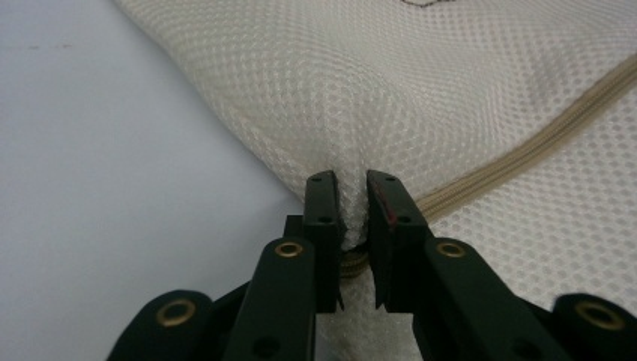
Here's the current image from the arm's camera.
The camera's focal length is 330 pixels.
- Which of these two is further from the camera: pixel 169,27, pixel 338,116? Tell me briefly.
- pixel 169,27
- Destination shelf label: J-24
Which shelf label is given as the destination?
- J-24
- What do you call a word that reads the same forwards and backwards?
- A palindrome
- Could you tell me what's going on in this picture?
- A black gripper has its two jaws around a fold of white mesh fabric with a tan zipper, lying on a plain pale surface.
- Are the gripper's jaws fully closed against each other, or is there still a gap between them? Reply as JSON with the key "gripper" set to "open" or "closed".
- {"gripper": "open"}
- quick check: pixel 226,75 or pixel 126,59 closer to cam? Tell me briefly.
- Pixel 226,75 sits closer.
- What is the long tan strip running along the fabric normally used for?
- Opening and closing the fabric
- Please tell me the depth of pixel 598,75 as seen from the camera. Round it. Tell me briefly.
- Pixel 598,75 sits about 0.15 metres away.
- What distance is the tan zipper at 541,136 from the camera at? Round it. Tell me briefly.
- Depth: 0.14 metres.
